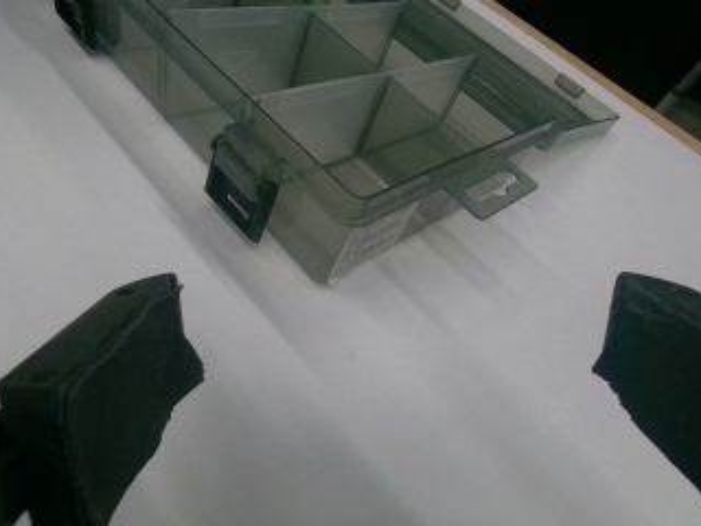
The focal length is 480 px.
Operator: How far from the camera would you say the surface at (686, 71) is (meters)? Format: JSON
Robot: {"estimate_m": 1.3}
Operator: Can you tell how far the surface at (640, 47) is from the camera (meters)? Format: JSON
Robot: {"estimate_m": 1.4}
Operator: between the surface at (202, 424) and the surface at (649, 23) which is further from camera
Format: JSON
Robot: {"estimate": "surface at (649, 23)"}
